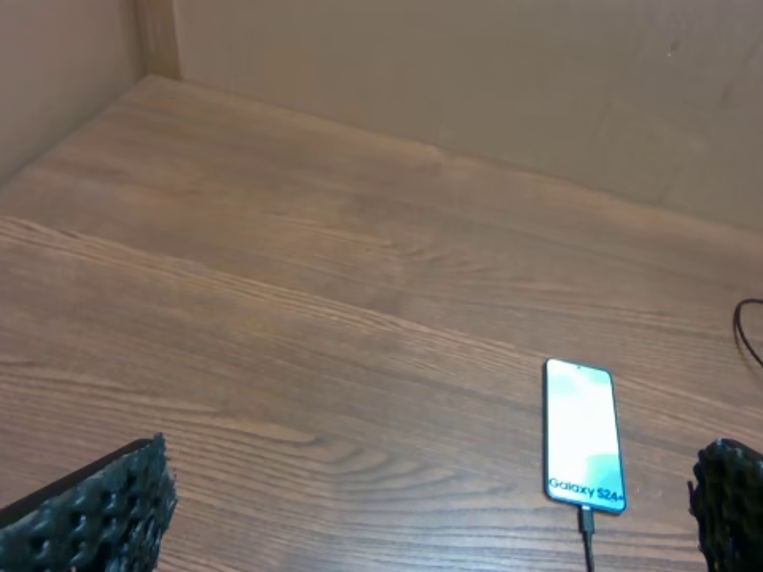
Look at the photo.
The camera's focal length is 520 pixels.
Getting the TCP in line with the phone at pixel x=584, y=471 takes 16 cm right and 30 cm down.
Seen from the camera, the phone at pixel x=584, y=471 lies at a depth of 49 cm.
